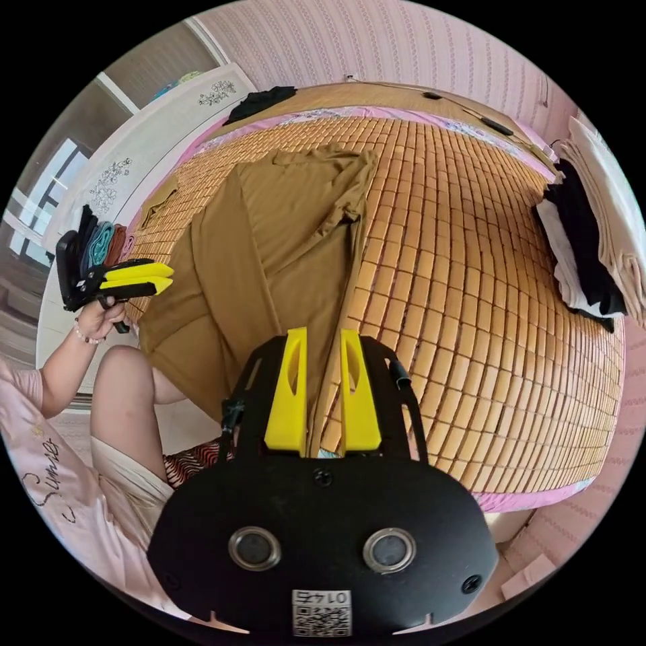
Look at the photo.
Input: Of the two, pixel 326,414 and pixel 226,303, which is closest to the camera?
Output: Pixel 326,414.
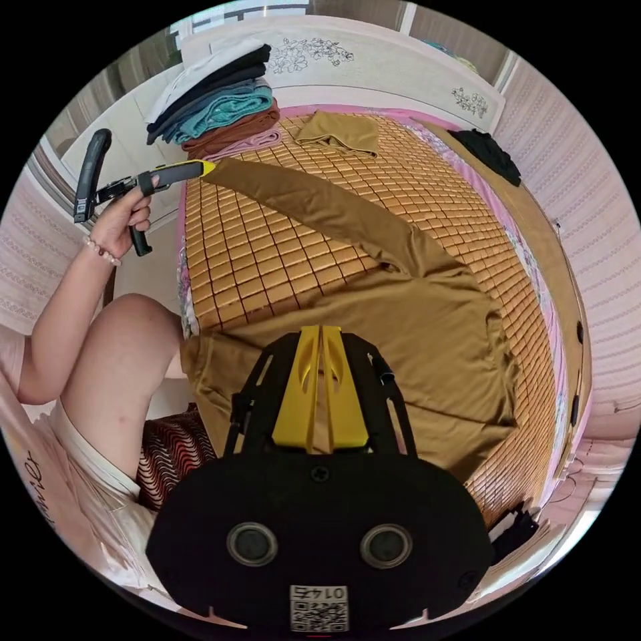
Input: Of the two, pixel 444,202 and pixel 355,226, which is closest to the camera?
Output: Pixel 355,226.
